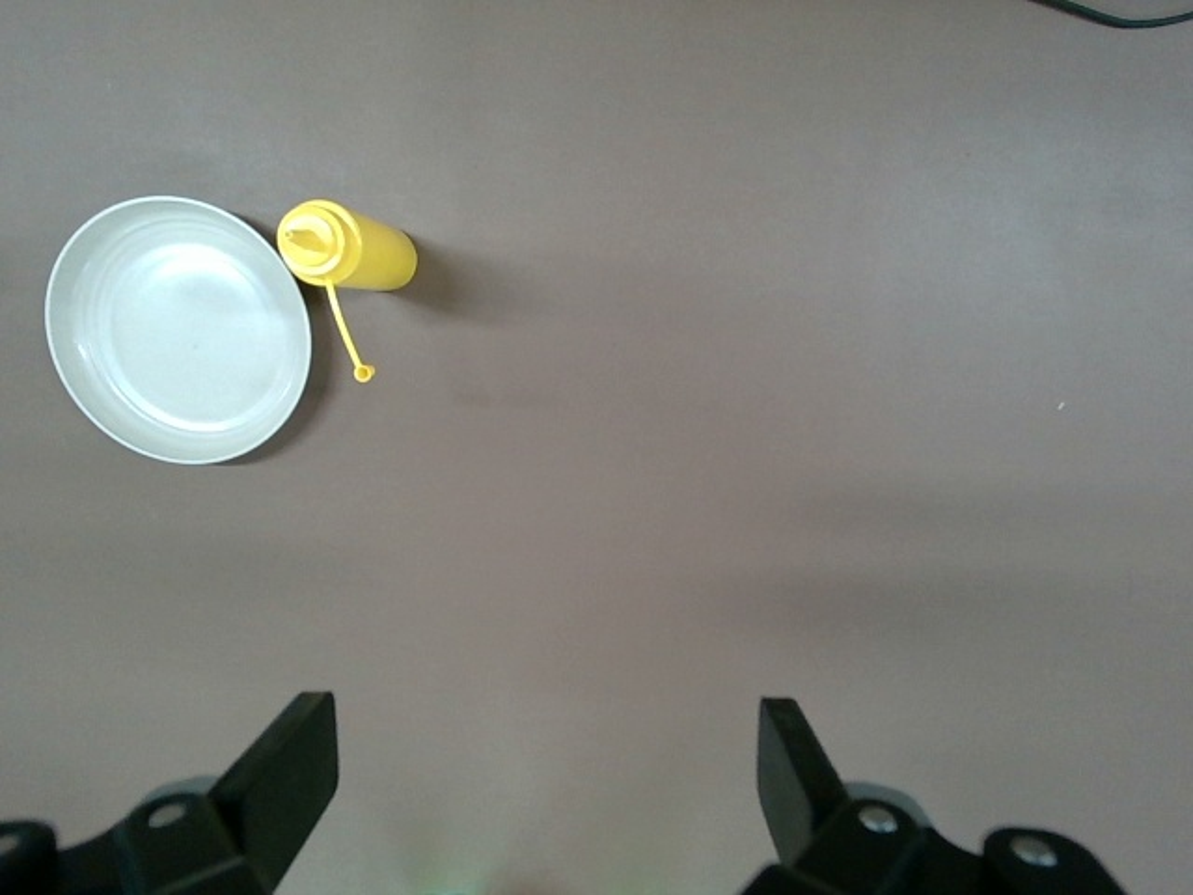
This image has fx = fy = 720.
Q1. The spot occupied by the plate at (x=176, y=312) is where the yellow plastic squeeze bottle at (x=332, y=247) needs to end up; what move in the camera's left/right, up/down and forward/back directions gets it there?
A1. Left 17.7 cm / down 0.8 cm / forward 14.9 cm.

Q2. Is the plate at (x=176, y=312) too wide to go between the gripper's fingers at their full opening of 40 cm? (Y/N)
A2. N.

